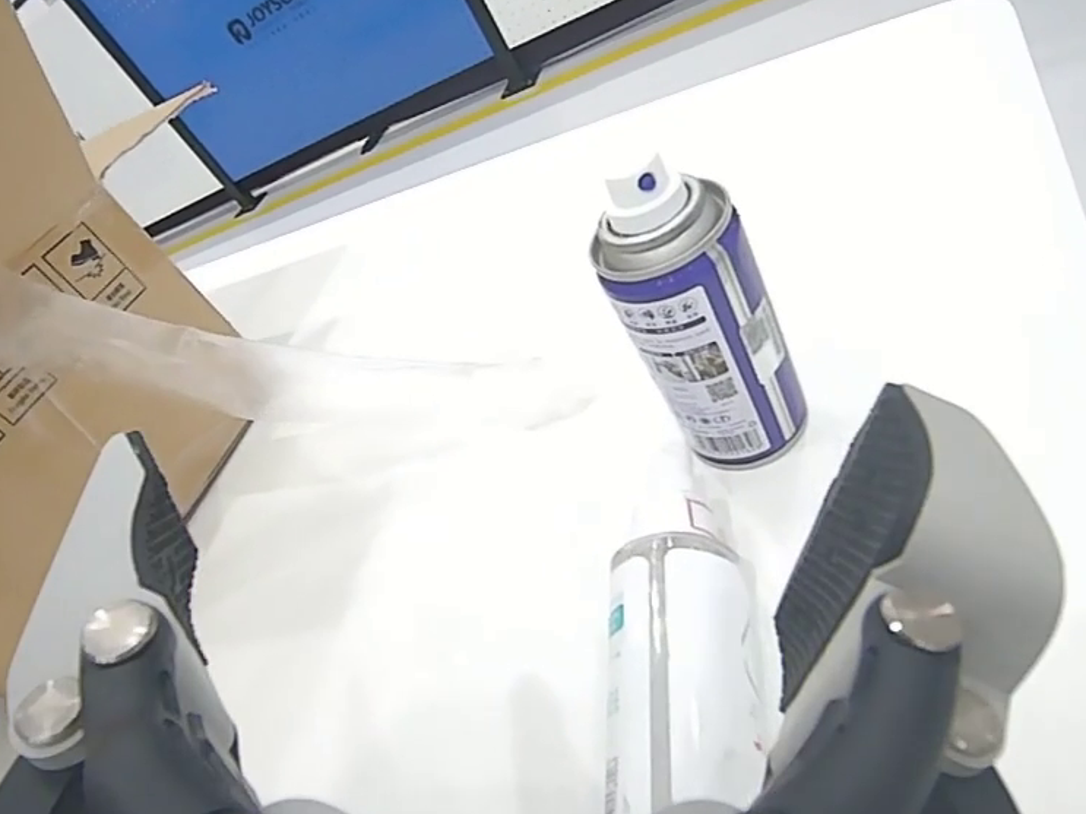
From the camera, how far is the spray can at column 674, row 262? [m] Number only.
0.188

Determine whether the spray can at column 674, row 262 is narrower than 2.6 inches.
yep

